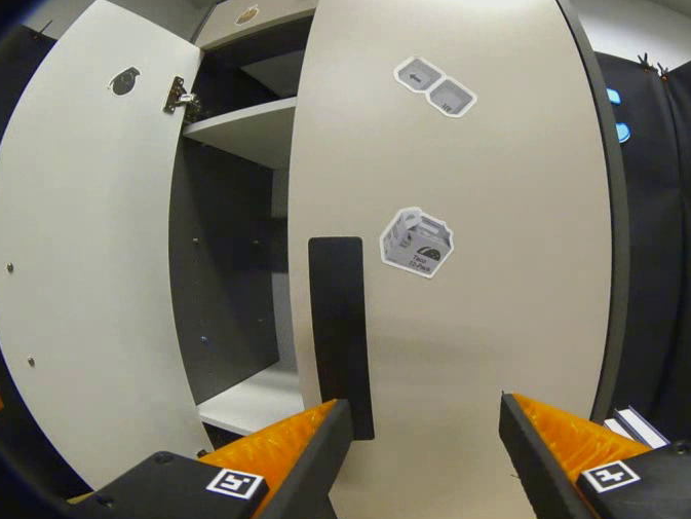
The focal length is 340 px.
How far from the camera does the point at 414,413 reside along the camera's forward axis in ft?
0.812

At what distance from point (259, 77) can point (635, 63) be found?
4.058 ft

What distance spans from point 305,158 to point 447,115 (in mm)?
123

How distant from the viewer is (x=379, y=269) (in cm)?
25.0

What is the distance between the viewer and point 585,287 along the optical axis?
20.7 centimetres

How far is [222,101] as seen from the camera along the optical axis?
452mm

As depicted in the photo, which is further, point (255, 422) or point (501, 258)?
point (255, 422)

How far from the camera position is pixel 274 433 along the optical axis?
112 mm

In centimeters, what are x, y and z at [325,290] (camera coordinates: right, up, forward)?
(-1.4, -2.4, 22.9)

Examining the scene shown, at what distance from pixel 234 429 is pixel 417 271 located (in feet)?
1.182

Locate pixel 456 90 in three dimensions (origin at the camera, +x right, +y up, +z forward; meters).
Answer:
(0.085, 0.161, 0.230)

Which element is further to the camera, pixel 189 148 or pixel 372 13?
pixel 189 148

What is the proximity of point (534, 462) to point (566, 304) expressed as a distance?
180 mm

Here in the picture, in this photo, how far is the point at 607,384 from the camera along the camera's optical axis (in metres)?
0.202

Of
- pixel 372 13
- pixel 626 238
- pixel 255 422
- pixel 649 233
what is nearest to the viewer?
pixel 626 238

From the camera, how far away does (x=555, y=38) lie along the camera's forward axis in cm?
20.2

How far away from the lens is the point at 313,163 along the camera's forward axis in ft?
0.857

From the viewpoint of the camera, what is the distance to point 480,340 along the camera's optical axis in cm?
23.2

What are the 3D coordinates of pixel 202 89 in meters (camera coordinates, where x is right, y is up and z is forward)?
(-0.230, 0.278, 0.402)

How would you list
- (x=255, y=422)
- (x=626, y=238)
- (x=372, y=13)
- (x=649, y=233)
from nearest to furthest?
(x=626, y=238) → (x=372, y=13) → (x=255, y=422) → (x=649, y=233)

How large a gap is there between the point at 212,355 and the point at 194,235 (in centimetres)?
20.5

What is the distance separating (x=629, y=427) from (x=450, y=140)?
1.910ft

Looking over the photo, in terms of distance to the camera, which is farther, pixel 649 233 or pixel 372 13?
pixel 649 233
